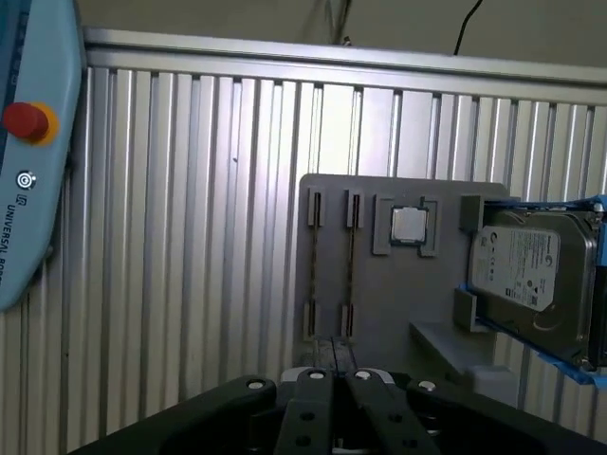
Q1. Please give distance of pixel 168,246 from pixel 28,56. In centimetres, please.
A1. 20.0 centimetres

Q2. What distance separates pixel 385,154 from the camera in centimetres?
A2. 37.0 centimetres

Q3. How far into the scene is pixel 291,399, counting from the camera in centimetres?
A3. 9.5 centimetres

